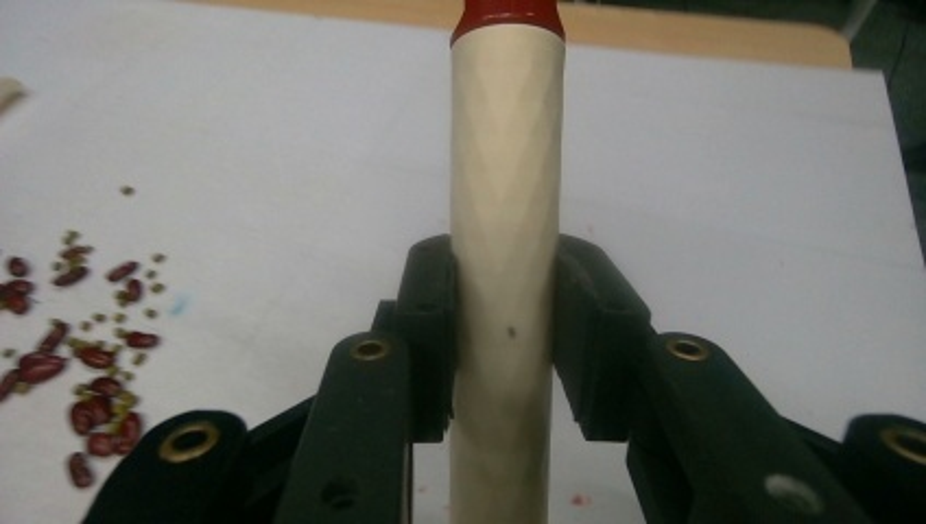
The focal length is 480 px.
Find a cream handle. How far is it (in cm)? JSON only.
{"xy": [503, 219], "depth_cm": 8.8}
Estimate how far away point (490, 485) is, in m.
0.09
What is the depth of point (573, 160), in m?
0.27
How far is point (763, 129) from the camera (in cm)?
27.4
